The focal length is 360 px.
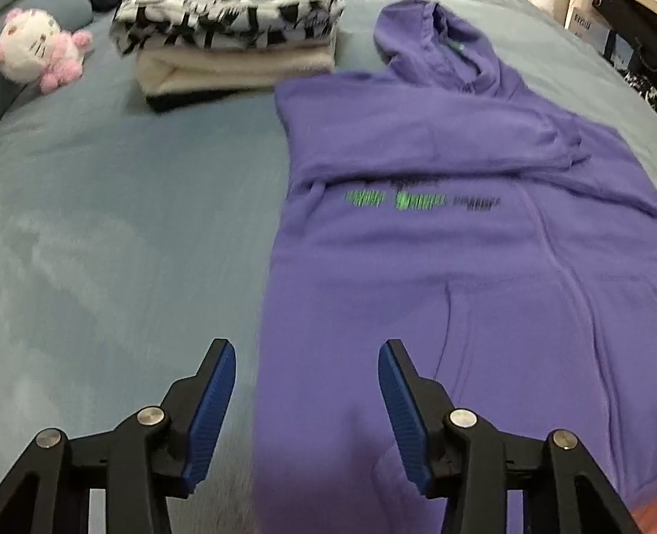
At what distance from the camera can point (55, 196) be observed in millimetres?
309

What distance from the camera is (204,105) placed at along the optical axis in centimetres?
40.7

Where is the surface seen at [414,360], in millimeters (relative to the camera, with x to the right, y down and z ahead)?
(51, 55, 204)

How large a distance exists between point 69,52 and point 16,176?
343mm

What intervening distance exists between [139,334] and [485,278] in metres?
0.252

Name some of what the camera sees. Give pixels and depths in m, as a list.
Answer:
- pink plush toy [35, 46]: 0.397 m
- blue bedspread [41, 243]: 0.269 m
- purple hoodie [479, 271]: 0.251 m

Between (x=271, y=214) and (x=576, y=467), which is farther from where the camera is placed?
(x=271, y=214)

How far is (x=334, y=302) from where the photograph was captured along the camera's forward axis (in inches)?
9.23

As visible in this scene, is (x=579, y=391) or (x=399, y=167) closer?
(x=579, y=391)

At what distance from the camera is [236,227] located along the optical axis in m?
0.287

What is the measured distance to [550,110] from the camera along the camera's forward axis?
43.1 cm

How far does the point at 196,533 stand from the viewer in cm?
15.4

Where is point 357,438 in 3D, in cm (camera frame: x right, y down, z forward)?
(1.6, 9.1, 17.7)

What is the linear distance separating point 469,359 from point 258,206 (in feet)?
0.673

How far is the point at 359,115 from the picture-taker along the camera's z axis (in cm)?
37.1

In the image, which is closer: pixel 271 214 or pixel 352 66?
pixel 271 214

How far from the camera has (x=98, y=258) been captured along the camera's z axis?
26.2 centimetres

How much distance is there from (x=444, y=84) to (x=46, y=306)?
1.719 ft
